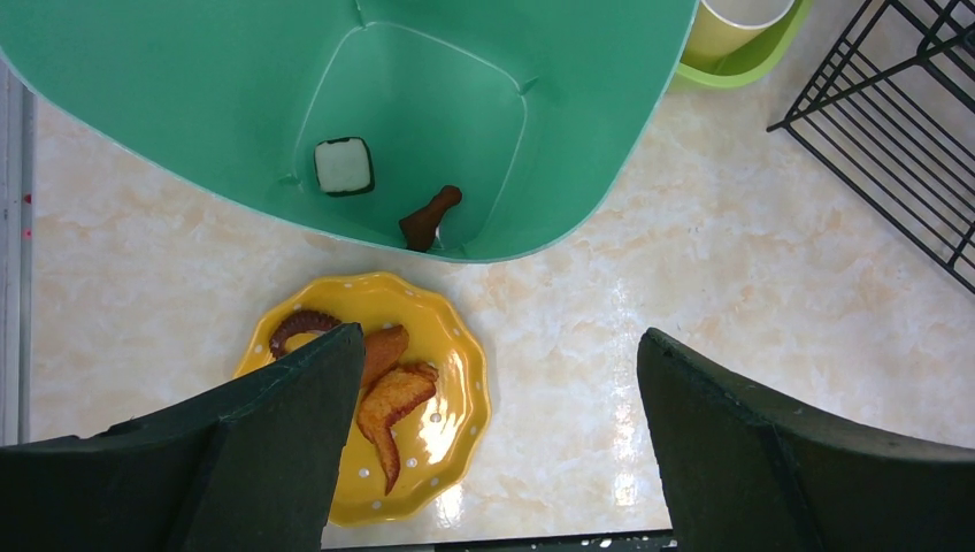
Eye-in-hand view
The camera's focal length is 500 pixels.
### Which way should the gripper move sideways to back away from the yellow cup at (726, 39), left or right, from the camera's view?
left

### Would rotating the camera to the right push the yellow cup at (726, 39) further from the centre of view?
no

